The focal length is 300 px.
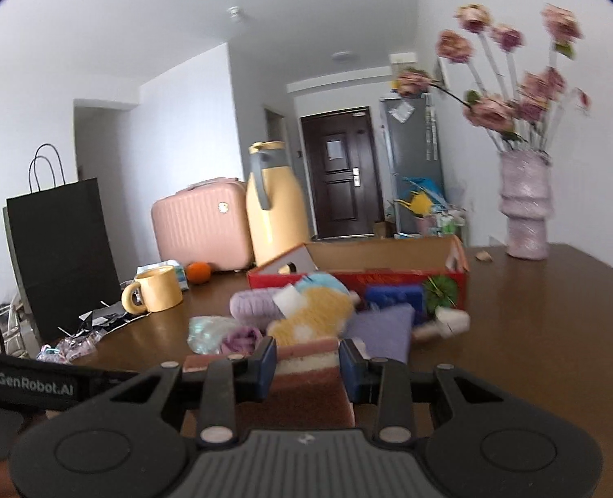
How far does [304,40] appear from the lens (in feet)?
9.51

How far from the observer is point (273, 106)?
3.85m

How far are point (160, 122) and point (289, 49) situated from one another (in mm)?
1768

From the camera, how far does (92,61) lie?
2.06m

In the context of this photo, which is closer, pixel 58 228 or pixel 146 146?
pixel 58 228

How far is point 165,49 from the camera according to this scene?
8.008 feet

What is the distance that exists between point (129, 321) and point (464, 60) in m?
0.84

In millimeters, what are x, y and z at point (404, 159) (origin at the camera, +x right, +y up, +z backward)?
(1012, 949, -2962)

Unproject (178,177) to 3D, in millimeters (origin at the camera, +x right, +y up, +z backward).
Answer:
(-1433, 826, -3158)

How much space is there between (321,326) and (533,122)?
1.865 ft

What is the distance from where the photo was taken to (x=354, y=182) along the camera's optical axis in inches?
188.52

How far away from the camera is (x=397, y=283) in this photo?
0.37 meters

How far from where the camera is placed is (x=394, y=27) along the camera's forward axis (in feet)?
8.44

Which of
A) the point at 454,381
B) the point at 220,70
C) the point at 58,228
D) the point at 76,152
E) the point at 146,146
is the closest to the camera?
the point at 454,381

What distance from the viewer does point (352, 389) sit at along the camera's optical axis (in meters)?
0.09

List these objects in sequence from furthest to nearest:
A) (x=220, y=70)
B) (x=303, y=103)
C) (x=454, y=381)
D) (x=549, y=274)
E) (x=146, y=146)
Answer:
1. (x=303, y=103)
2. (x=146, y=146)
3. (x=220, y=70)
4. (x=549, y=274)
5. (x=454, y=381)

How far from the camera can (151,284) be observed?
55.6 cm

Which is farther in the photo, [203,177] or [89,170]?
[89,170]

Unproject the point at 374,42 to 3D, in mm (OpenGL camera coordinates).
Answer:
(814, 2544, -3018)

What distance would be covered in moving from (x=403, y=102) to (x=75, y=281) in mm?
3142

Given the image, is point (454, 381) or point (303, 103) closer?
point (454, 381)

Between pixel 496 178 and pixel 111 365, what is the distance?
5.294 feet

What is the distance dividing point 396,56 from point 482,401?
4.18 meters
